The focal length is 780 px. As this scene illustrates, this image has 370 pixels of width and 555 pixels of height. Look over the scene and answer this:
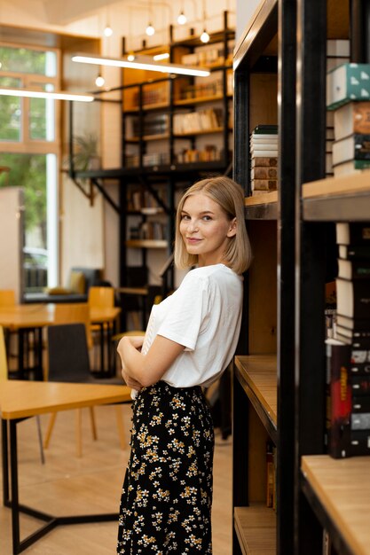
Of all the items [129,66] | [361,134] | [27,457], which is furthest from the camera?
[129,66]

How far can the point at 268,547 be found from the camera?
7.63 ft

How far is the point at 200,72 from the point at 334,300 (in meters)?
6.22

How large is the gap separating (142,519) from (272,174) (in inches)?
45.0

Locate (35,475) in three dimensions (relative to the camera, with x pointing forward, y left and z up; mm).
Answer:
(4930, 943, -1247)

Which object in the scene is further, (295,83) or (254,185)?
(254,185)

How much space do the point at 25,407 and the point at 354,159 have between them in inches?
105

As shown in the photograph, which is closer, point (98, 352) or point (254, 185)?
point (254, 185)

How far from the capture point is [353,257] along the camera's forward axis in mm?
1407

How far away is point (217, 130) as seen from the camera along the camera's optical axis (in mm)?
10648

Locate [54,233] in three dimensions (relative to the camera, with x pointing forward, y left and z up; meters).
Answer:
(12.75, 2.12, 0.71)

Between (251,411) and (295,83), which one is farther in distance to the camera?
(251,411)

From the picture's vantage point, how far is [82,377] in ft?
17.6

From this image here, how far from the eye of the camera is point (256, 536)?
2402 millimetres

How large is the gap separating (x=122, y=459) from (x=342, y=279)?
4067 millimetres

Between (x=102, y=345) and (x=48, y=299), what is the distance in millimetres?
3540

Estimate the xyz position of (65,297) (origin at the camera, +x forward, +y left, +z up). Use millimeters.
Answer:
(11312, 1729, -288)

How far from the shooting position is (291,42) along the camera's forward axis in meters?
1.56

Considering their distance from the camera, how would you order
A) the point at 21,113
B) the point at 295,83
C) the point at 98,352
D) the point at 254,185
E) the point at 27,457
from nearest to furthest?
the point at 295,83 < the point at 254,185 < the point at 27,457 < the point at 98,352 < the point at 21,113

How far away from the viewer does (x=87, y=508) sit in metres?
4.33

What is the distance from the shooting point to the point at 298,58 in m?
1.40

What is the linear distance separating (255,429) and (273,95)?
1113 millimetres

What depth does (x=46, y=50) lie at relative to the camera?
12367 millimetres
